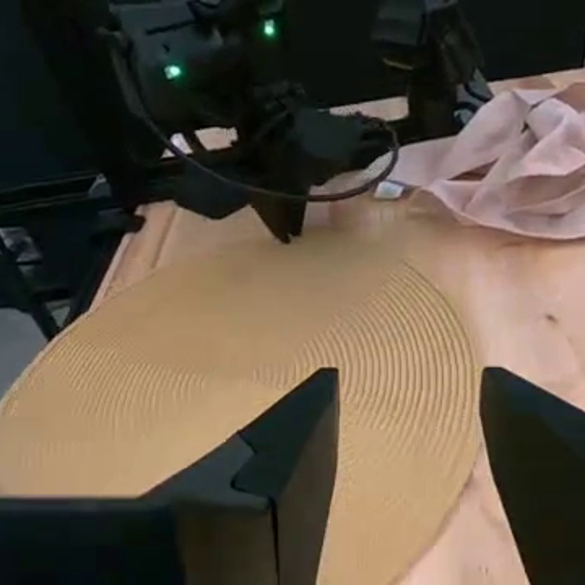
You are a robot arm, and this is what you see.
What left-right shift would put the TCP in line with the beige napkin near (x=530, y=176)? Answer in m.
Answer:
0.137 right
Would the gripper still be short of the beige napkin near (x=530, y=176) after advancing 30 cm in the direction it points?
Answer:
Yep
